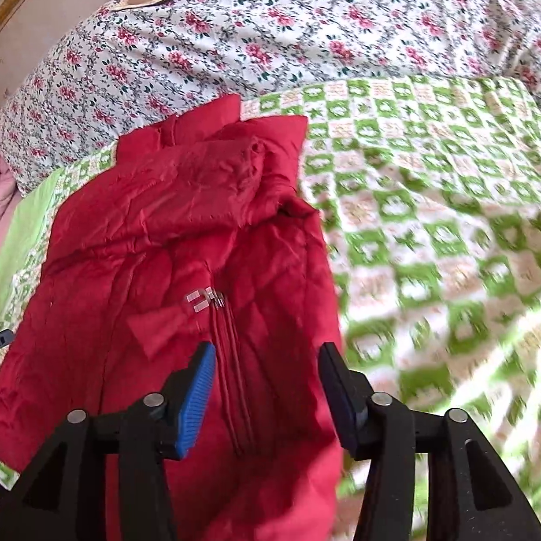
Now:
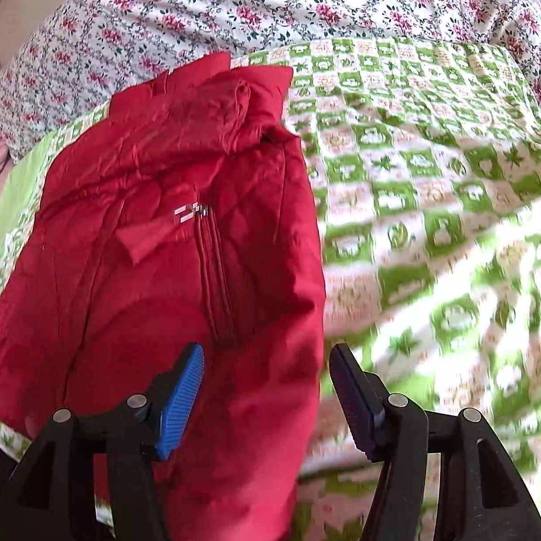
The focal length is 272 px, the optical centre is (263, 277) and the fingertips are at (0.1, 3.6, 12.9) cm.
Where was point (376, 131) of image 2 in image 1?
[399, 199]
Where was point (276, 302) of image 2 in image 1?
[297, 428]
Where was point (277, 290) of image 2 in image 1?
[299, 414]
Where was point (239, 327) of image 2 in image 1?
[260, 443]
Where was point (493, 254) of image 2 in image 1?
[513, 347]
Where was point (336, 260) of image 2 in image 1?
[358, 364]
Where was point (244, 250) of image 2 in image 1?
[263, 358]
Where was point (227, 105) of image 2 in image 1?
[241, 170]
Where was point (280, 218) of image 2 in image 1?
[302, 327]
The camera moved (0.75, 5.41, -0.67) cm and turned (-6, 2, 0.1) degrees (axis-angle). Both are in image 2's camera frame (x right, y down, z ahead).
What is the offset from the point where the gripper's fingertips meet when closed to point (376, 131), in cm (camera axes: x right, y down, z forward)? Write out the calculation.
In image 1: (399, 199)
Lens distortion: too large to triangulate
Depth ≈ 24.8 cm
Right of the camera ≈ 12.4 cm
Down from the camera ≈ -16.0 cm
From the fingertips = (right, down, depth) - fingertips = (12.4, -16.0, 24.8) - (0.1, 3.6, 12.9) = (12.3, -19.6, 11.9) cm
Is that point where the fingertips would close? no
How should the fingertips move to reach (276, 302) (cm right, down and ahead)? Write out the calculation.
In image 1: (297, 428)
Lens distortion: too large to triangulate
Depth ≈ 15.2 cm
Right of the camera = (x - centre x) · depth / focal length = (276 - 263) · 15.2 / 272 = 0.7 cm
Down from the camera = (y - centre y) · depth / focal length = (302 - 277) · 15.2 / 272 = 1.4 cm
From the fingertips = (right, down, depth) - fingertips = (0.7, 1.4, 15.2) - (0.1, 3.6, 12.9) = (0.6, -2.2, 2.3) cm
Is that point where the fingertips would close? no
